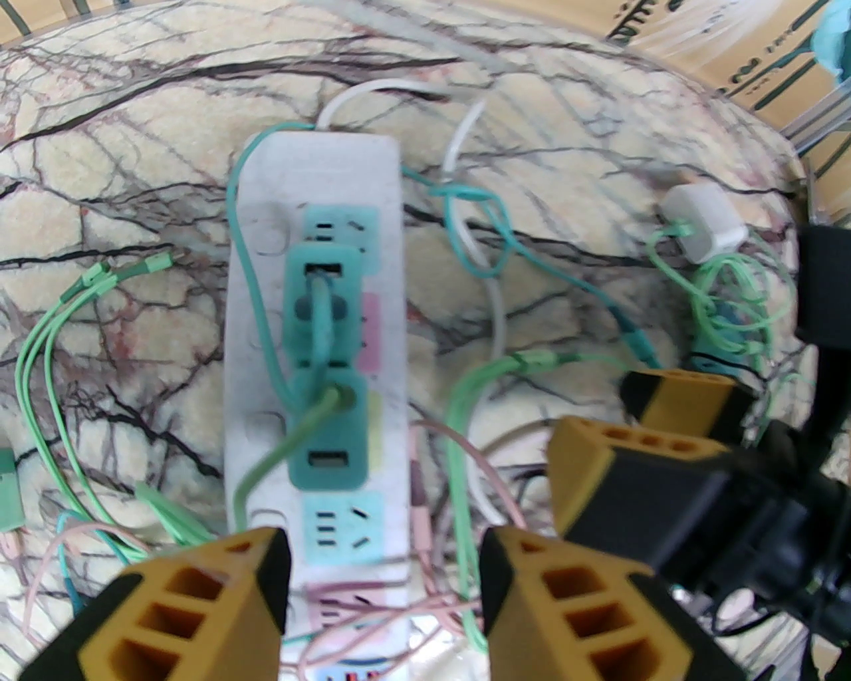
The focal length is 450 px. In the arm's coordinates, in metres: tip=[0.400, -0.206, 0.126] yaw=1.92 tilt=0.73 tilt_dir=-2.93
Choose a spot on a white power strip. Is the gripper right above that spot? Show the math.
White power strip: at (312, 173)
Spot straight below the gripper: (342, 493)
Gap right in the image ≈ -0.017 m
Gap up in the image ≈ 0.141 m
Image right, in the arm's axes = (cos(yaw), sin(yaw)) = (cos(1.92), sin(1.92)) = (-0.342, 0.940)
Image up, in the arm's axes = (-sin(yaw), cos(yaw)) = (-0.940, -0.342)
Move = gap right · image right + gap up · image up = -0.017 · (-0.342, 0.940) + 0.141 · (-0.940, -0.342) = (-0.127, -0.064) m
Target = tip + move = (0.400, -0.206) + (-0.127, -0.064) = (0.273, -0.270) m
Distance to move = √((-0.127)² + (-0.064)²) = 0.142 m
Lined up (within 0.02 m)? 0.142 ≥ 0.02, so no
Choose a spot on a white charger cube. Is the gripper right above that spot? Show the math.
White charger cube: at (705, 223)
Spot straight below the gripper: (342, 493)
Gap right in the image ≈ 0.240 m
Gap up in the image ≈ 0.149 m
Image right, in the arm's axes = (cos(yaw), sin(yaw)) = (cos(1.92), sin(1.92)) = (-0.342, 0.940)
Image up, in the arm's axes = (-sin(yaw), cos(yaw)) = (-0.940, -0.342)
Move = gap right · image right + gap up · image up = 0.240 · (-0.342, 0.940) + 0.149 · (-0.940, -0.342) = (-0.222, 0.175) m
Target = tip + move = (0.400, -0.206) + (-0.222, 0.175) = (0.178, -0.031) m
Distance to move = √((-0.222)² + 0.175²) = 0.283 m
Lined up (within 0.02 m)? 0.283 ≥ 0.02, so no
